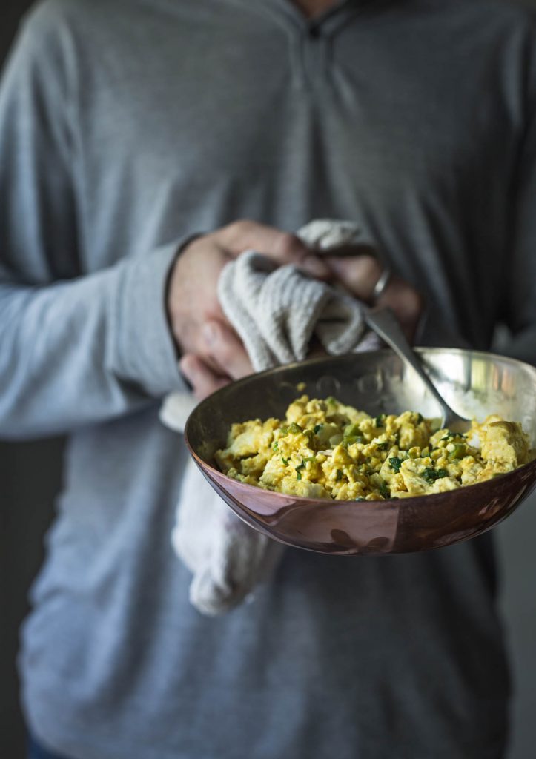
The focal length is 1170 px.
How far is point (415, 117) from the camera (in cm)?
103.4
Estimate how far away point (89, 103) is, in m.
1.024
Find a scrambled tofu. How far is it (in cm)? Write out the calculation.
Pixel: (368, 452)
Edges: (218, 452), (534, 454)
Size in the image = sqrt((534 - 218)**2 + (454 - 452)**2) = 316 px
True size ~ 18.3 cm
Depth = focal length * true size / size in the image = 1170 * 18.3 / 316 = 67.8 cm
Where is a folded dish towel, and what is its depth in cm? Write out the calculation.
Pixel: (266, 344)
Edges: (196, 608), (318, 219)
Size in the image = sqrt((318 - 196)**2 + (608 - 219)**2) = 408 px
True size ~ 27.5 cm
Depth = focal length * true size / size in the image = 1170 * 27.5 / 408 = 78.9 cm
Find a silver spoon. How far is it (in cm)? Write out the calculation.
Pixel: (411, 358)
Edges: (365, 307), (463, 431)
Size in the image = sqrt((463 - 365)**2 + (431 - 307)**2) = 158 px
True size ~ 10.3 cm
Depth = focal length * true size / size in the image = 1170 * 10.3 / 158 = 76.3 cm
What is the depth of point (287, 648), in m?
0.974
